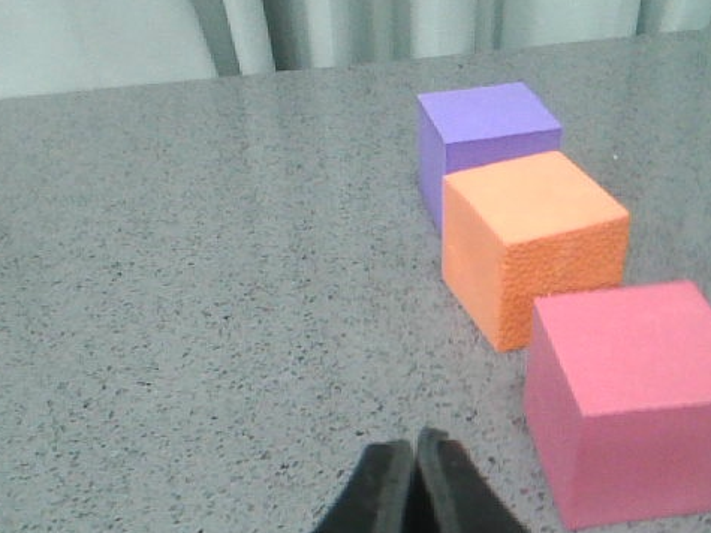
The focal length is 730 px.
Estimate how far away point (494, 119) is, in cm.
37.8
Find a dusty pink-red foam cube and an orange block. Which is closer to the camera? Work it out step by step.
Dusty pink-red foam cube: pixel (647, 401), depth ≈ 22.1 cm
Orange block: pixel (535, 229), depth ≈ 29.6 cm
Depths: 22.1 < 29.6
Answer: dusty pink-red foam cube
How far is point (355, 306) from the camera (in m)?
0.357
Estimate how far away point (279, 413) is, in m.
0.302
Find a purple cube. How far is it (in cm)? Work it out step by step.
Position in the image: (485, 125)
Endpoints: (419, 170), (531, 91)
Apparent size = √((531 - 419)² + (170 - 91)²) = 137 px
Actual size ≈ 7.4 cm
Distance from the camera = focal length × actual size / apparent size = 730 × 7.4 / 137 = 39.4 cm
